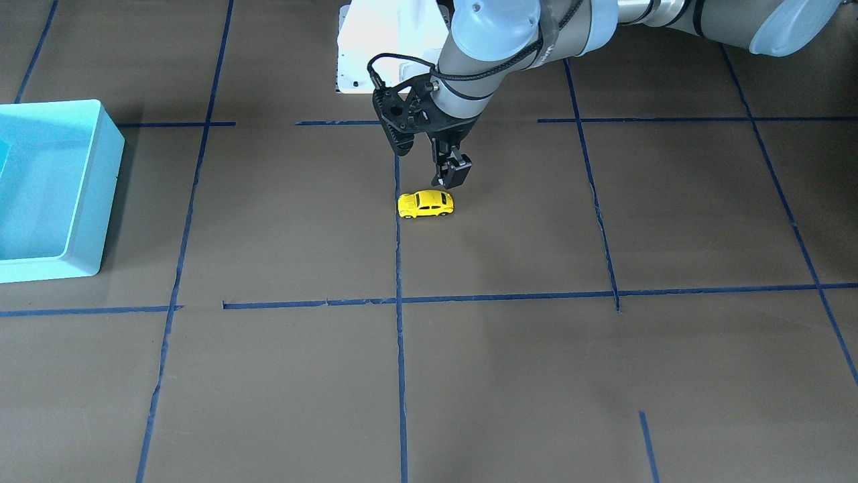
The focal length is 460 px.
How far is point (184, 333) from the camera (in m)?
0.796
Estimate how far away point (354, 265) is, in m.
0.861
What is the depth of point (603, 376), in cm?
79.3
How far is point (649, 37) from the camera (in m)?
1.133
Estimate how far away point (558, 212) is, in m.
0.924
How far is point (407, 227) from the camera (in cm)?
89.2
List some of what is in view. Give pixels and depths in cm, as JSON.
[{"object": "turquoise plastic storage bin", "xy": [60, 161], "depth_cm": 91.8}]
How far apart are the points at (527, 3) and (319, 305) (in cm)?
59.0
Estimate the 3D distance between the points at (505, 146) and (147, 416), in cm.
81.7
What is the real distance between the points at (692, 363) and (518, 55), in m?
0.644
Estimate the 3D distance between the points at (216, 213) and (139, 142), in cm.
24.6
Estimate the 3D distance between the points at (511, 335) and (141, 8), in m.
1.133
